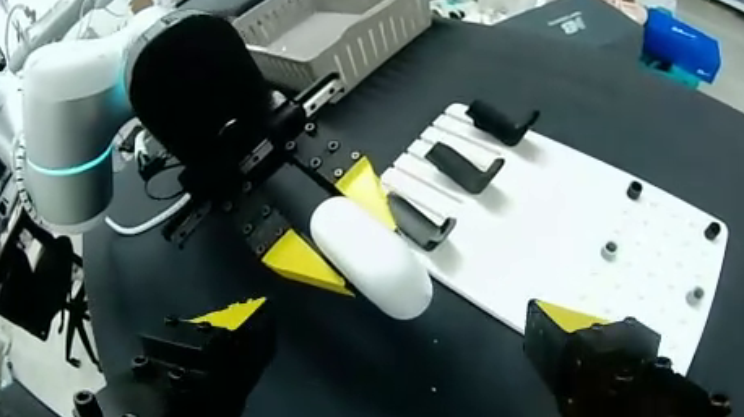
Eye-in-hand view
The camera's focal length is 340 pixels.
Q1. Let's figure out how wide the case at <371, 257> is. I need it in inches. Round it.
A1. 1 in

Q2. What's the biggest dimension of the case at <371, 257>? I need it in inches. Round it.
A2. 2 in

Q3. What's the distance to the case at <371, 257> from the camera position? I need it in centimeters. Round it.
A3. 11 cm

